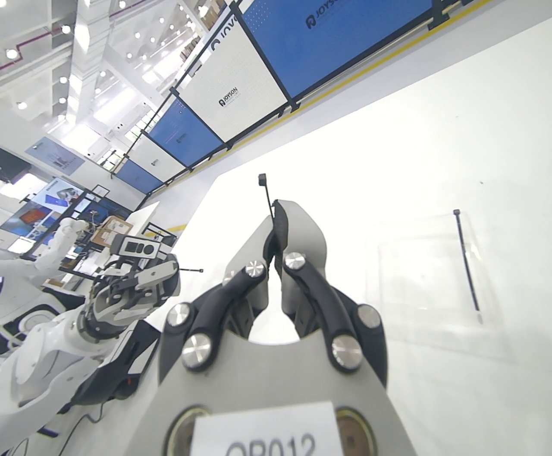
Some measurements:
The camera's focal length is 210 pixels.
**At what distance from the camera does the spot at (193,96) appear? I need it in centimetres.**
263.6 cm.

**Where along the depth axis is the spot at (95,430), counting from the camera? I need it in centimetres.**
144.4 cm.

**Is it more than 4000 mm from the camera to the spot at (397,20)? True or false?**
False.

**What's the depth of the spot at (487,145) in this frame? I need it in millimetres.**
248 mm.

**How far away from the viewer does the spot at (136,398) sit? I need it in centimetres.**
135.4 cm.

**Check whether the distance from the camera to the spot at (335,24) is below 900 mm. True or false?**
False.

